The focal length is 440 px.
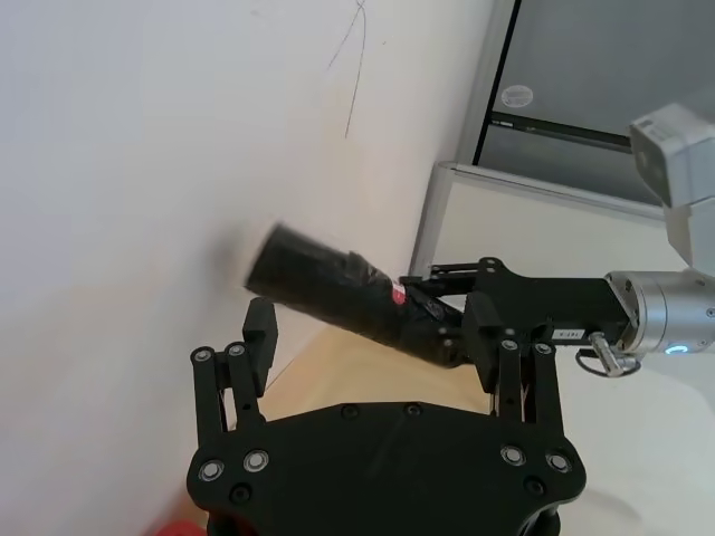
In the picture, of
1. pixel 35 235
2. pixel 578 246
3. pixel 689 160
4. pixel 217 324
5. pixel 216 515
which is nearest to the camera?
pixel 216 515

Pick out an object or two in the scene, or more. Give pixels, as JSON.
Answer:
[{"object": "roll", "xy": [329, 290]}]

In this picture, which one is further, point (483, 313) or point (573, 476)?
point (483, 313)

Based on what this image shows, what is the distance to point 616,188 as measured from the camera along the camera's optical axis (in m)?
1.208

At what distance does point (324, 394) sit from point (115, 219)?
415mm

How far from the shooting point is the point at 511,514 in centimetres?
9.3

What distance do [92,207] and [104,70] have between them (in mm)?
53

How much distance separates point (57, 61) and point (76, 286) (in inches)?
3.39

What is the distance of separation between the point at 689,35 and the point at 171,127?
4.316 ft

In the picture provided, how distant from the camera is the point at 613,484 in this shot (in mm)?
672

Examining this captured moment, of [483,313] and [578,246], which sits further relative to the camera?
[578,246]

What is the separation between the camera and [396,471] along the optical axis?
0.102 metres

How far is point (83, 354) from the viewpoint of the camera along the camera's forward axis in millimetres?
196

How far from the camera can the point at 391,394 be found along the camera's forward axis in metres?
0.587

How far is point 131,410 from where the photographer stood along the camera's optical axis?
0.790 feet

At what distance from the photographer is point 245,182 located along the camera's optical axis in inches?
11.25

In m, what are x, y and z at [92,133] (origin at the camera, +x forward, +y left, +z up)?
(0.169, 0.103, 0.053)

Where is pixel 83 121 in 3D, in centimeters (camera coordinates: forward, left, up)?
(16.4, 10.3, 5.6)
